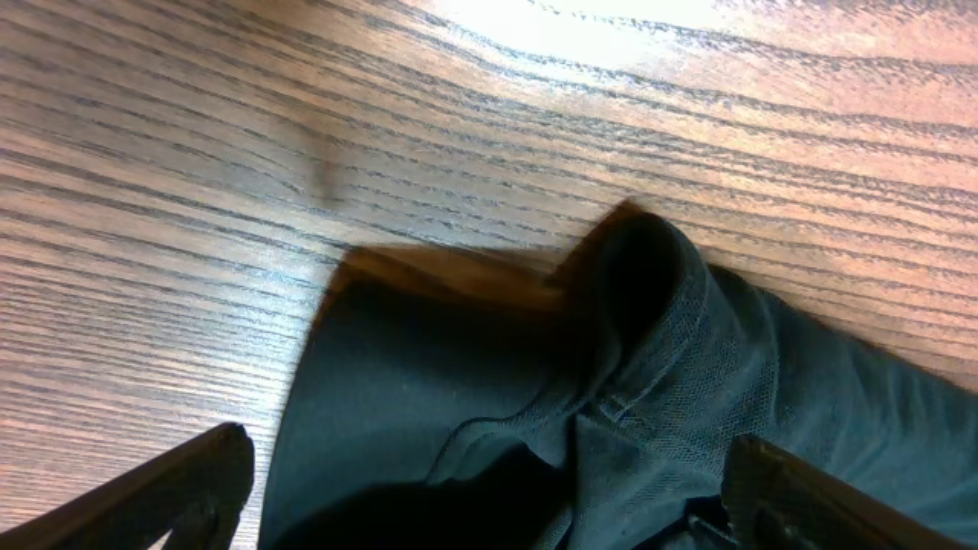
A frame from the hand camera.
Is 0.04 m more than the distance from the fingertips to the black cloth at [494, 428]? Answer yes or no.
no
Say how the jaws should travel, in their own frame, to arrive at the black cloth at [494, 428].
right 0.001 m / down 0.033 m / forward 0.042 m
